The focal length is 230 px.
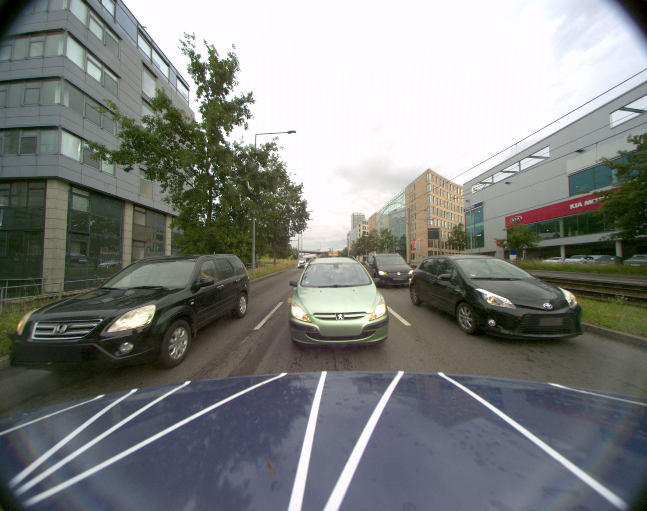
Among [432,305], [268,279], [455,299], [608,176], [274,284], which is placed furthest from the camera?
[608,176]

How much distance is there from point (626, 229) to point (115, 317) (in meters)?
32.1

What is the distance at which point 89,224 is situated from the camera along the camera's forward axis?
17330 millimetres

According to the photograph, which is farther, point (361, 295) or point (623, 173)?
point (623, 173)

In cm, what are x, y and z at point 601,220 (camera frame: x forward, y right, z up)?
(1864, 2268, 307)

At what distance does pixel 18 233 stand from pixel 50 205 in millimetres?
4714

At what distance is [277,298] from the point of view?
9.25 m

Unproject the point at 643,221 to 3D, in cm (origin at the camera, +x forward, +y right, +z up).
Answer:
(1686, 2368, 267)

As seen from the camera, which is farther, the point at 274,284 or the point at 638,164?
the point at 638,164

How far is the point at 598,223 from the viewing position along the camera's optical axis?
61.2 ft

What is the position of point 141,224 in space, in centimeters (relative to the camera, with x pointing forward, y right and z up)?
(2242, -1808, 335)

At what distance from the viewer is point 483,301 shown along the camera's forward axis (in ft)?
13.1

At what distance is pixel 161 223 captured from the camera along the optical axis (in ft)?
80.3

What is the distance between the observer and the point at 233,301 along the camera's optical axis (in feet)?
17.5

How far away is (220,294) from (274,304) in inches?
141

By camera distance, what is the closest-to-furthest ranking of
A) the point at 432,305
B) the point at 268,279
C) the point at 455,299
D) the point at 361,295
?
the point at 361,295
the point at 455,299
the point at 432,305
the point at 268,279

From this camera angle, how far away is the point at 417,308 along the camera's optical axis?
21.5 feet

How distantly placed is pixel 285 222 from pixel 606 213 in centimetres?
2890

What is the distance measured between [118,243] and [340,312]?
24235 millimetres

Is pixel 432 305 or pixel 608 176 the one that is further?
pixel 608 176

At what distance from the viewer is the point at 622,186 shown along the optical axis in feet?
61.4

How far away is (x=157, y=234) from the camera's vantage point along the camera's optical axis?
941 inches

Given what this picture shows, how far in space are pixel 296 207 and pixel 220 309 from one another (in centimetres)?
2380
